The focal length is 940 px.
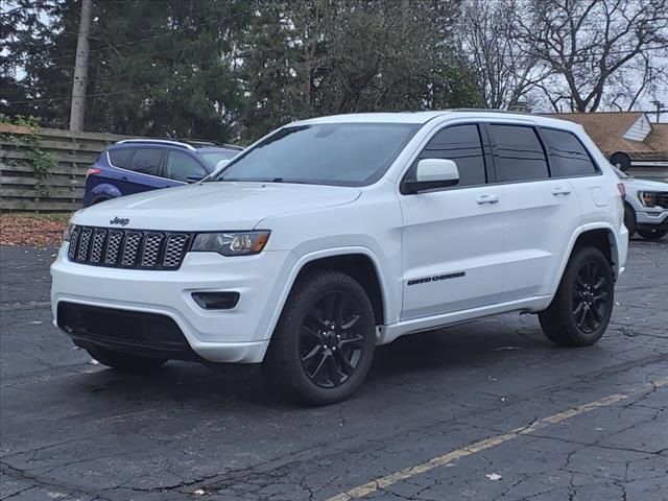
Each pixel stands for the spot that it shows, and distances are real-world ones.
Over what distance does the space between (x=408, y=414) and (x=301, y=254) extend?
1166 millimetres

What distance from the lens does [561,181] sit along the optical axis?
7.35 m

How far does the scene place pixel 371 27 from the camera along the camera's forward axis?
73.6 ft

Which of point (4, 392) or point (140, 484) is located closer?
point (140, 484)

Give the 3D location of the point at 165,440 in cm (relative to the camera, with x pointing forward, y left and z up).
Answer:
(512, 92, -104)

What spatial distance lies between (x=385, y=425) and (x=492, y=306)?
1.72 metres

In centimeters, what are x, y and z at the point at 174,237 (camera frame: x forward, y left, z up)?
(532, 90, 7)

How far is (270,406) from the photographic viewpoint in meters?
5.75

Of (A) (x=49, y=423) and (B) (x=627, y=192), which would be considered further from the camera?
(B) (x=627, y=192)

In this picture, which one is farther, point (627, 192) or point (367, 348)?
point (627, 192)

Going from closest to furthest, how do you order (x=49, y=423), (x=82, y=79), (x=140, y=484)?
(x=140, y=484)
(x=49, y=423)
(x=82, y=79)

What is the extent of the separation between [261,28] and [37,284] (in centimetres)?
1876

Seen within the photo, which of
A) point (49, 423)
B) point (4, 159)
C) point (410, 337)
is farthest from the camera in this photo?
point (4, 159)

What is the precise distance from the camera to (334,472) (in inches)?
179

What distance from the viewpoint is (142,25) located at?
1307 inches

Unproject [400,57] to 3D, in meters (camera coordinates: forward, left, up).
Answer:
(22.53, -1.59, 4.63)

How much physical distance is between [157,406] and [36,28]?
32.9 meters

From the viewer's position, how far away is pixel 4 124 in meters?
18.1

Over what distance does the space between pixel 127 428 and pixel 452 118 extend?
315cm

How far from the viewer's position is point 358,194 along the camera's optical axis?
19.2ft

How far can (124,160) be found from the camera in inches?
594

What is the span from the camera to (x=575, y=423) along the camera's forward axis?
212 inches

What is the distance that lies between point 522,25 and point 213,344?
3778 cm
